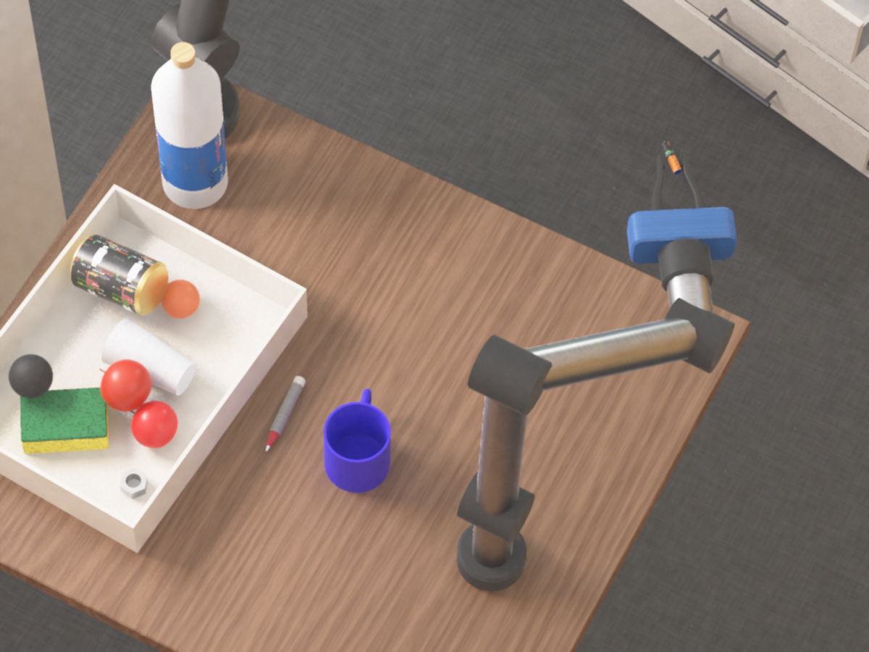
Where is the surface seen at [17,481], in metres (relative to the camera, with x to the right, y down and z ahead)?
(-0.532, 0.198, 3.815)

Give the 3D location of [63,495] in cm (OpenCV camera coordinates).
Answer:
(-46.6, 21.3, 376.0)

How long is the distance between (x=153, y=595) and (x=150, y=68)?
1.652m

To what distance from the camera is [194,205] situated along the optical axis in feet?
13.164

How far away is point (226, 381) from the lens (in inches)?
153.29

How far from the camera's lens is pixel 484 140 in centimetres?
514.0

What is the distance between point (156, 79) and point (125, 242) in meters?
0.268

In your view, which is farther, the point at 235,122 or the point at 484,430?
the point at 235,122

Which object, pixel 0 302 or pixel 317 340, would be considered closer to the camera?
pixel 317 340

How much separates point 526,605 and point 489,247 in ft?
1.704

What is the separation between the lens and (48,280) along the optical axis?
3.890m

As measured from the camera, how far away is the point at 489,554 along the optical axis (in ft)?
12.159

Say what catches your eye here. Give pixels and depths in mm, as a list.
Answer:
- battery [671, 157]: 3656 mm
- marker [285, 410]: 3862 mm

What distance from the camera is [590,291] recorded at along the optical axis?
397.2 centimetres

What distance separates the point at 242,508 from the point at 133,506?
13.8 centimetres

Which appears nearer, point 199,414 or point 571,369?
point 571,369

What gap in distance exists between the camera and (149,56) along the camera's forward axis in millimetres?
5209

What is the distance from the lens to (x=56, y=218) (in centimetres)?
473.0
